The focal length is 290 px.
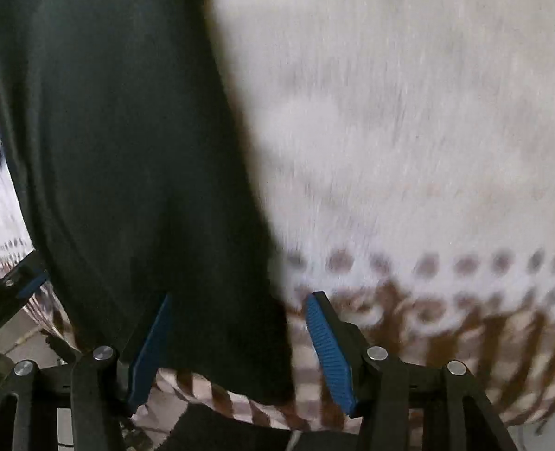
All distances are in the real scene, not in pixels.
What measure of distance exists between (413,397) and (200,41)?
0.146 meters

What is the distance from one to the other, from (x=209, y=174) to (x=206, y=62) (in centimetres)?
4.6

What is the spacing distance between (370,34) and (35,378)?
150 mm

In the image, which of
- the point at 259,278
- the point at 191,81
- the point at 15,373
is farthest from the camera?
the point at 259,278

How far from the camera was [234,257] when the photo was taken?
0.414ft

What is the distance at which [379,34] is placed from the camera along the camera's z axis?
73 mm

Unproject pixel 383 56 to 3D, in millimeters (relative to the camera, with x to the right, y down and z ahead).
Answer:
(36, -54, 76)

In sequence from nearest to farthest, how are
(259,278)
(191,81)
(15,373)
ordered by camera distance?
(15,373), (191,81), (259,278)

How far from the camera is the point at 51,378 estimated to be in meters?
0.059

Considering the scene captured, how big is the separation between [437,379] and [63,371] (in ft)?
0.397

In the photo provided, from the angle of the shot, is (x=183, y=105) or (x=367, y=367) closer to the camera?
(x=367, y=367)

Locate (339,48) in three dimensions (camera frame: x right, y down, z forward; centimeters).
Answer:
(2.2, -5.7, 8.0)

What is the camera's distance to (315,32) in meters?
0.079

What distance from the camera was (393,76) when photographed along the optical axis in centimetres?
7.8

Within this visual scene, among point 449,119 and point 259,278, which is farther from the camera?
point 259,278

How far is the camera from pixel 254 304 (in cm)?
13.7

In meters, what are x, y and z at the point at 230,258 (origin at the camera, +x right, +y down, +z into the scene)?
(-0.021, 0.015, 0.126)

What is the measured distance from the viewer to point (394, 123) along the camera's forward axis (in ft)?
0.281

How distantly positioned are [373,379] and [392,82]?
0.091 meters

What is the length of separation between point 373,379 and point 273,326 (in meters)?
0.078

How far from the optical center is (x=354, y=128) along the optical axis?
91 mm

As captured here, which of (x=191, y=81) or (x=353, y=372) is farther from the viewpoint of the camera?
(x=191, y=81)

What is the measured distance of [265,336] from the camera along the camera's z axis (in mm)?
144
